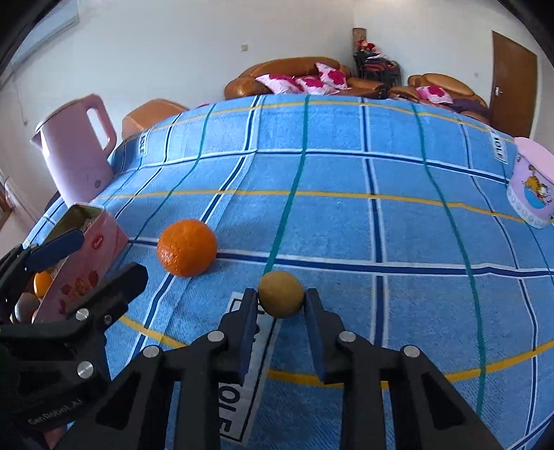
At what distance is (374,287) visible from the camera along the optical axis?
0.127 meters

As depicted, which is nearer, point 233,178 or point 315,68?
point 233,178

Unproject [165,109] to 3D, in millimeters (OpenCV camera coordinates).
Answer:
(-608, -644, 946)

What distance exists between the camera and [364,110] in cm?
24.0

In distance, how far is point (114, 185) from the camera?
0.329m

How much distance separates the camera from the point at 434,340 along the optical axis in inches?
3.56

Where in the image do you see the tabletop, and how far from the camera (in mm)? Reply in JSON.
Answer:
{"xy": [347, 229], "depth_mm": 166}

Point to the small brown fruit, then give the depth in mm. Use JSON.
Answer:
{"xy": [281, 293], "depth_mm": 109}

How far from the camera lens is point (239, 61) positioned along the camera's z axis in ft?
6.597

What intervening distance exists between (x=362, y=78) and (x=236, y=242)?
3.986 m

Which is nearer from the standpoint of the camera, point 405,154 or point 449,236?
point 449,236

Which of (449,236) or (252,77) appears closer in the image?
(449,236)

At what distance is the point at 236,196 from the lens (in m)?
0.220

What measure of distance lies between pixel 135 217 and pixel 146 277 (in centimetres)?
17.0

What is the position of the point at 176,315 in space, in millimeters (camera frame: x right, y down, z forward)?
(-72, 63, 131)

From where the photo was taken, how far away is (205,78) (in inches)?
74.42

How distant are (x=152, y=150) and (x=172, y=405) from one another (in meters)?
0.390

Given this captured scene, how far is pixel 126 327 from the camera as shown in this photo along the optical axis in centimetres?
12.6

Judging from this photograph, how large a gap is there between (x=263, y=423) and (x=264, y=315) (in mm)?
68

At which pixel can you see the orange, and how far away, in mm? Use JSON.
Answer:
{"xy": [187, 247], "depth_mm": 138}
